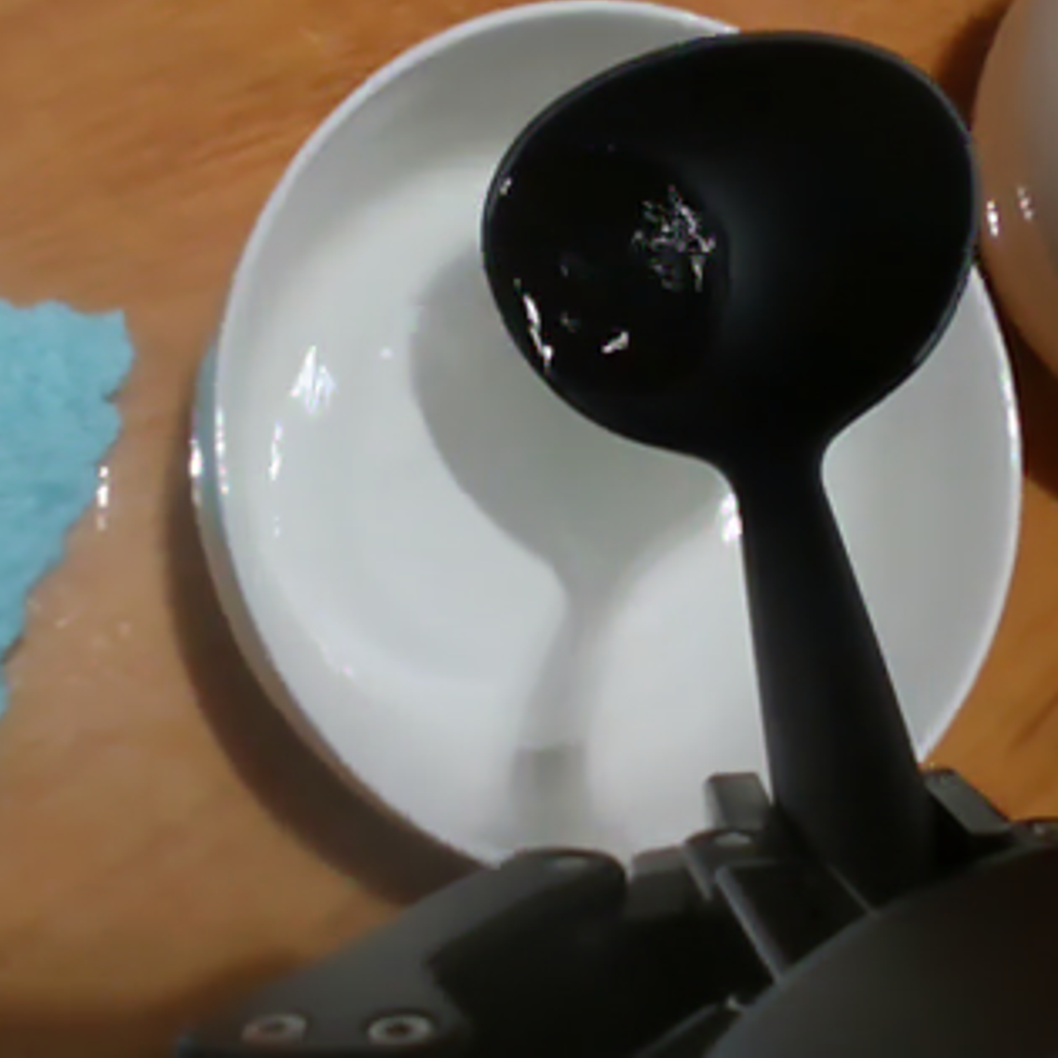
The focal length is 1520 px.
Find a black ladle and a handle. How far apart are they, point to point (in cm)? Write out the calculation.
Black ladle: pixel (730, 203), depth ≈ 24.5 cm
Handle: pixel (848, 790), depth ≈ 15.3 cm
Gap in the image plane ≈ 7.5 cm
Depth gap = 24.5 - 15.3 = 9.2 cm
Distance = sqrt(gap in the image plane^2 + depth gap^2) = sqrt(7.5^2 + 9.2^2) = 11.9 cm
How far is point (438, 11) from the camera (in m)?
0.40
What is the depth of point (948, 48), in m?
0.46
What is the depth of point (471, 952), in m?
0.12
